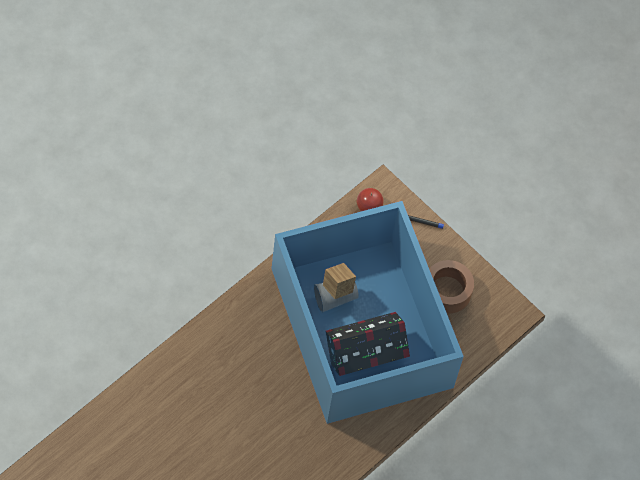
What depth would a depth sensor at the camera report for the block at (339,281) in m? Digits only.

4.65

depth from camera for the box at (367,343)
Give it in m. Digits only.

4.62

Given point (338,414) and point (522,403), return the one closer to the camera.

point (338,414)

